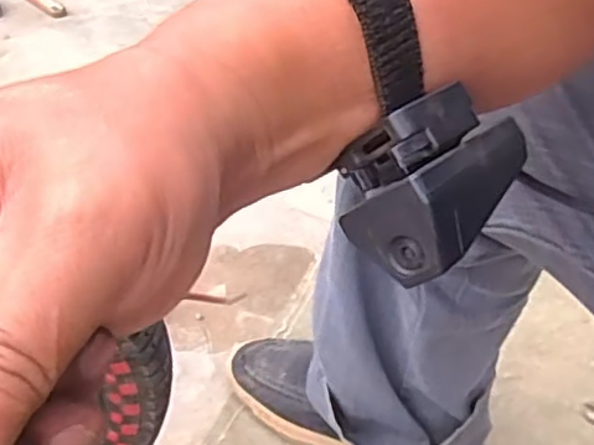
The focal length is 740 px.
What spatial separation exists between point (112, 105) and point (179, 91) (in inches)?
0.84

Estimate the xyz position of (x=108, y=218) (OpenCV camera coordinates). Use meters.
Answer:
(-0.038, -0.001, 0.147)

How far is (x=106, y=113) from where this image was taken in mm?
161

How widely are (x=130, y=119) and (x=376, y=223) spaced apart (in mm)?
84

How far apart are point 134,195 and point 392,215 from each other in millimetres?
86

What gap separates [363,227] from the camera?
22.0cm

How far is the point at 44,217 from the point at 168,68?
0.058m

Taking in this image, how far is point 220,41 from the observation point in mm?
196

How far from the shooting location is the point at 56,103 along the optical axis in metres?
0.159

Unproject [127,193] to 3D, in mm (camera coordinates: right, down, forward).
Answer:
(-35, -6, 150)

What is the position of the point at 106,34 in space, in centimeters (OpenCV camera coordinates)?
(-34.2, -33.7, 129.6)

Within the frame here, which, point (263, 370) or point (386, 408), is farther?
point (263, 370)

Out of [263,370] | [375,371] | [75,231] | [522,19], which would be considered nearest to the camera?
[75,231]

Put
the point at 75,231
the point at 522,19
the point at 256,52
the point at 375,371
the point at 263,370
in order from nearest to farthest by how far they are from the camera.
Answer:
the point at 75,231 < the point at 256,52 < the point at 522,19 < the point at 375,371 < the point at 263,370

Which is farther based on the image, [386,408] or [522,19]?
[386,408]

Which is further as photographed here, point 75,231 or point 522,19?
point 522,19

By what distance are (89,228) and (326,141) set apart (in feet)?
0.327

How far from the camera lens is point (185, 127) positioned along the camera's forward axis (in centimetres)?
17.2

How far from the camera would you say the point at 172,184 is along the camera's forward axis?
0.161 meters

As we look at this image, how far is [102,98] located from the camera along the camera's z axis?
164 mm

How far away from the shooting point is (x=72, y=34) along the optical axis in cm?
126.2

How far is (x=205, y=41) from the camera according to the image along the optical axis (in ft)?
0.640

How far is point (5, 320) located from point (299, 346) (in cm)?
63.0
